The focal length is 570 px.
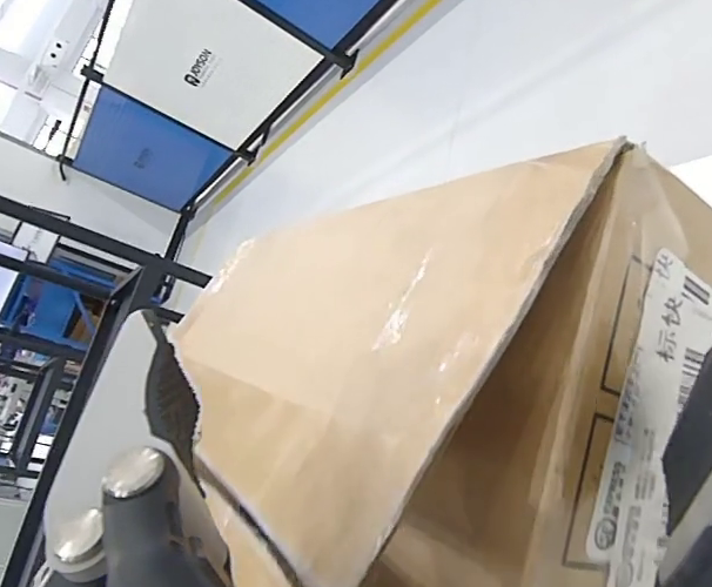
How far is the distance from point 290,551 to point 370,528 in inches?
0.99

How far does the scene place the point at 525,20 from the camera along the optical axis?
1.702 m

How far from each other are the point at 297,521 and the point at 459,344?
56mm

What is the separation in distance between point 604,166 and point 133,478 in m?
0.114

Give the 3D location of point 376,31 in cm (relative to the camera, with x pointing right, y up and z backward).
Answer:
(5.9, 128.1, -279.7)

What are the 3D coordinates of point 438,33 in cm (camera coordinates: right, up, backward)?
(29.5, 102.1, -221.2)

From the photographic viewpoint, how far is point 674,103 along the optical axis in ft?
3.545

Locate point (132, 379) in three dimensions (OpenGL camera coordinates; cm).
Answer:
(-3.9, -1.5, -10.7)

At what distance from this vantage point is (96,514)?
0.292ft

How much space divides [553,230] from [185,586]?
9.8 cm

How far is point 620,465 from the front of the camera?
5.02 inches

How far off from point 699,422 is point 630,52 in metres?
1.432

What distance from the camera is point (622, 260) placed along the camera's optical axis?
0.420ft

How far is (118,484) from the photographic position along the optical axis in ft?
0.282

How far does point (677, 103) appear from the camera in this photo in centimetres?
107.5

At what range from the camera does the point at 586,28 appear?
1.422m

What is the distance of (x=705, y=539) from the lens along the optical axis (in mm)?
65

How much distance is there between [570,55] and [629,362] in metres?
1.548
